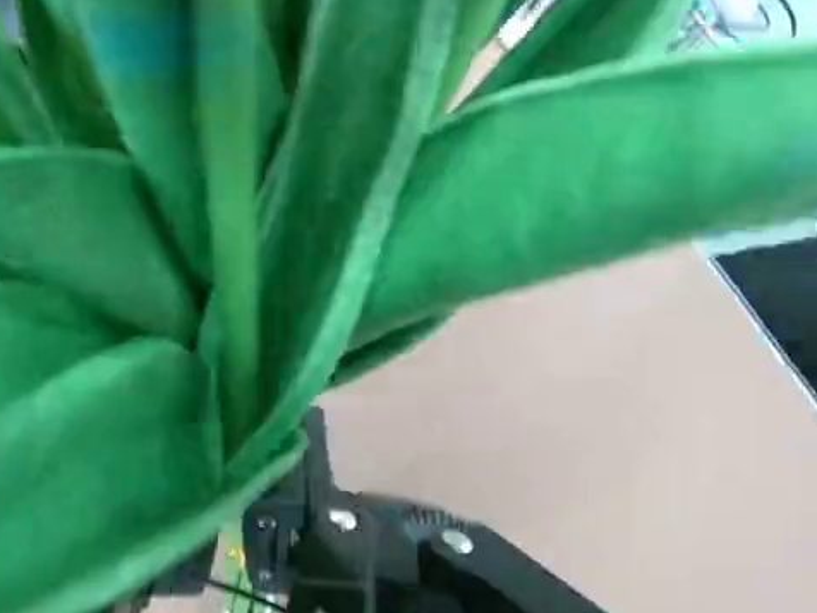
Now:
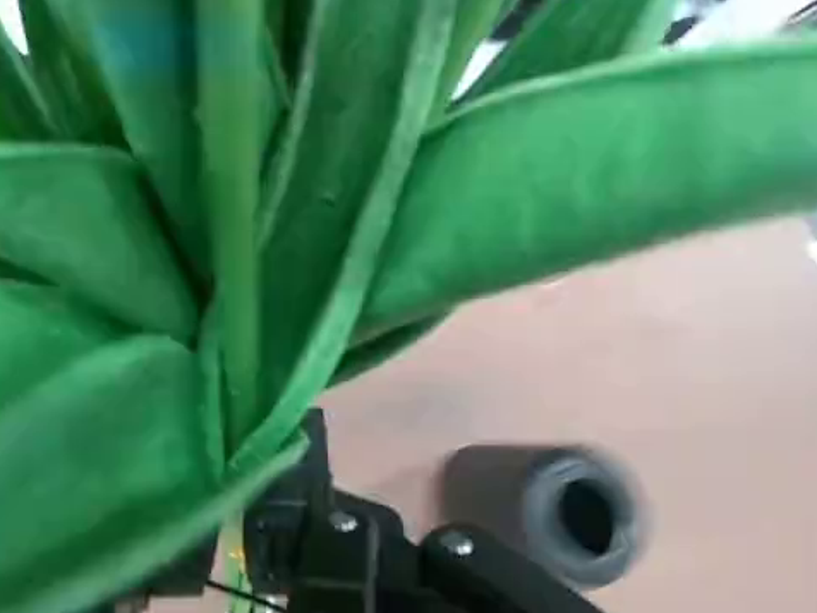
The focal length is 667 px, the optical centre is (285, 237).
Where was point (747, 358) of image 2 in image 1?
[601, 293]
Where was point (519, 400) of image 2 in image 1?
[381, 426]
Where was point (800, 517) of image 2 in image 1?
[696, 440]
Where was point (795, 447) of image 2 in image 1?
[672, 369]
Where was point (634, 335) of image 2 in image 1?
[481, 311]
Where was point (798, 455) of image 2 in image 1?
[677, 376]
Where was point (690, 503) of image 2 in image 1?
[587, 469]
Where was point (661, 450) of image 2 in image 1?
[543, 424]
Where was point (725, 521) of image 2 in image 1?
[626, 474]
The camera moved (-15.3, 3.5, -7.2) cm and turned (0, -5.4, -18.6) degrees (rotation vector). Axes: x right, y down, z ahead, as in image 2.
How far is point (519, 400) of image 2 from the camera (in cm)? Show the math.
In image 1: (381, 426)
Lens distortion: small
Corrected for the turn = (381, 426) rotated by (0, 5.4, 18.6) degrees = (378, 460)
Parallax in x = 378 - 519 = -141 px
Pixels from centre = 378 - 285 = 93 px
Depth = (focal length · move right - pixels from centre · move ahead) / parallax = (667 · (-15.3) - 93 · (-7.2)) / (-141) = (-10205.1 - (-669.6)) / (-141) = -9535.5 / (-141) = 67.6 cm
